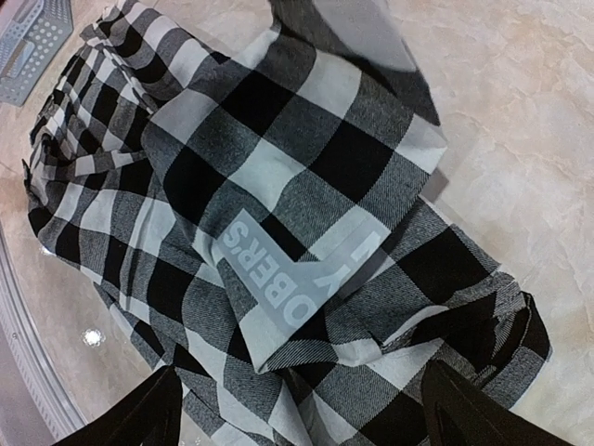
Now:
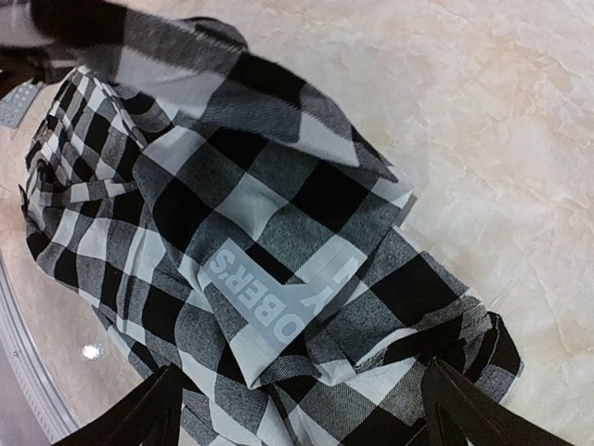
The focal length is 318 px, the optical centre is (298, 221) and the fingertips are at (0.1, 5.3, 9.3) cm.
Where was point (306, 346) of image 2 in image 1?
[327, 325]
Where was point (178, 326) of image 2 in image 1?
[186, 302]
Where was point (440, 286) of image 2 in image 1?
[471, 262]
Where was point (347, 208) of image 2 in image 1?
[370, 174]
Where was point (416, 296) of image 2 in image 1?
[445, 272]
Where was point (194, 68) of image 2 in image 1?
out of view
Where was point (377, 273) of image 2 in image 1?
[404, 247]
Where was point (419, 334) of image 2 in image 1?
[450, 313]
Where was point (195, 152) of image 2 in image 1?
[206, 118]
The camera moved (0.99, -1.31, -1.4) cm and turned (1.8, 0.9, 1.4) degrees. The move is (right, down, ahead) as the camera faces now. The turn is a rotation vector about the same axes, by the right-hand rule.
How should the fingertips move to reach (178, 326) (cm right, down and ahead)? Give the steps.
In image 1: (186, 302)
Lens distortion: too large to triangulate
Estimated depth: about 19.8 cm
Right of the camera: about -8.2 cm
Down from the camera: about 7.1 cm
Offset = (right, down, depth) - fingertips = (-8.2, 7.1, 19.8) - (0.1, 5.3, 9.3) = (-8.3, 1.8, 10.5) cm
Is that point where the fingertips would close? no
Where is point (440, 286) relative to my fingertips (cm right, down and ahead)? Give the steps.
In image 1: (471, 262)
Lens distortion: too large to triangulate
Estimated depth: about 16.9 cm
Right of the camera: about 8.2 cm
Down from the camera: about 3.7 cm
Offset = (right, down, depth) - fingertips = (8.2, 3.7, 16.9) - (0.1, 5.3, 9.3) = (8.1, -1.6, 7.6) cm
Is that point where the fingertips would close? no
